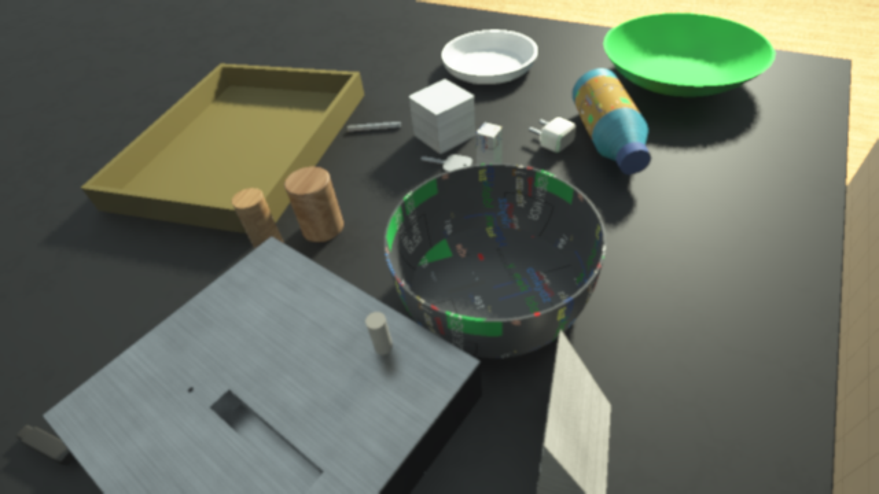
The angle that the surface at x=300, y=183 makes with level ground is 0 degrees.
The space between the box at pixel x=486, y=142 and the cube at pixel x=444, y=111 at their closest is 5.1 centimetres.
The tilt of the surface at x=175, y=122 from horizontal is 90 degrees.
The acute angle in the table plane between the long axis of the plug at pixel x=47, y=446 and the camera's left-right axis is 23 degrees.
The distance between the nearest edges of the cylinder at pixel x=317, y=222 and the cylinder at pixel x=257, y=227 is 2.0 centimetres.
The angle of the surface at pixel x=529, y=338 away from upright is 7 degrees.
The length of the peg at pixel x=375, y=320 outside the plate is 3.1 centimetres.
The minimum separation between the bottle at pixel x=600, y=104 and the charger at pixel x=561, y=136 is 1.1 centimetres.
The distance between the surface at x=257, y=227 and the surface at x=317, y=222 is 5.4 centimetres.
